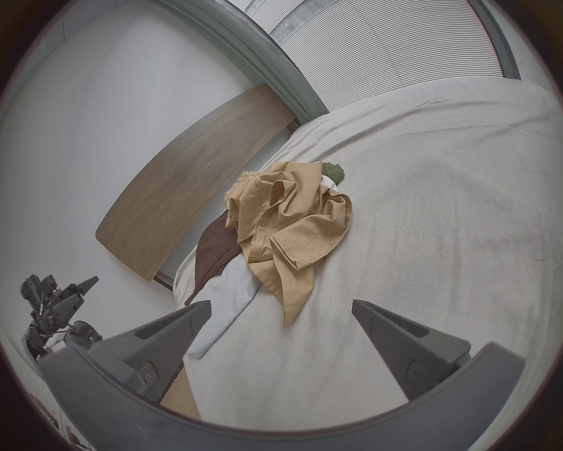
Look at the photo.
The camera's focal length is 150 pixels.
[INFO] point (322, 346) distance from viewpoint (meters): 0.15
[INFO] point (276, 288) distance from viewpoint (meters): 0.24
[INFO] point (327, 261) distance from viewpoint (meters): 0.23
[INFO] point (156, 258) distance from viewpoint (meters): 0.63
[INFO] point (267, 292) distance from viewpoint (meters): 0.26
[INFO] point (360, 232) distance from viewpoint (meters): 0.22
